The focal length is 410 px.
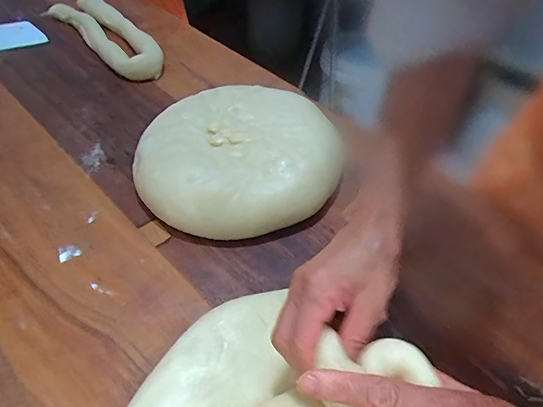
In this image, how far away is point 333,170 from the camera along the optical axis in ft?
1.596

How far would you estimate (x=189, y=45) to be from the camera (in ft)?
2.665

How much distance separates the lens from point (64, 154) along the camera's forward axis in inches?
21.44

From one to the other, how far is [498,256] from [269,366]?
0.306 metres

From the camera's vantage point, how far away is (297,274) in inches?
10.97

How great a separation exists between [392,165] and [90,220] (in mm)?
337

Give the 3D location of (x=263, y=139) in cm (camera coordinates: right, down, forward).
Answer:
(-1.0, -7.8, 50.6)

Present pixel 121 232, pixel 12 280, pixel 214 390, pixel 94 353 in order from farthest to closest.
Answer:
pixel 121 232, pixel 12 280, pixel 94 353, pixel 214 390

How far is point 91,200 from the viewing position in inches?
18.92

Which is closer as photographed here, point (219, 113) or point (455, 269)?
point (455, 269)

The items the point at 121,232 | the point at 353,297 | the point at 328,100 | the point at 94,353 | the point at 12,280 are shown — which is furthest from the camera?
the point at 328,100

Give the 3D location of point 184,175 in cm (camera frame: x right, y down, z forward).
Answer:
(-9.6, -3.0, 45.0)

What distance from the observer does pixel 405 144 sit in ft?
1.058

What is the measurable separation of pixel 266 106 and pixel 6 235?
341 mm

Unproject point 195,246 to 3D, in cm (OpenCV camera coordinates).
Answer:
(-8.2, 4.6, 44.1)

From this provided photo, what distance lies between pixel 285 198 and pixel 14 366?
292 mm

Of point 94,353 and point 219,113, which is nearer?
point 94,353

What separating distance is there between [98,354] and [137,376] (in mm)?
41

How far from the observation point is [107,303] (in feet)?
1.286

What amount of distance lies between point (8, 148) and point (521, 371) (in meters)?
0.633

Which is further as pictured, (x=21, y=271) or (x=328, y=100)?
(x=328, y=100)

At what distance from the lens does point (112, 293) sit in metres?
0.400

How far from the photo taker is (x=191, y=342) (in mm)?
341
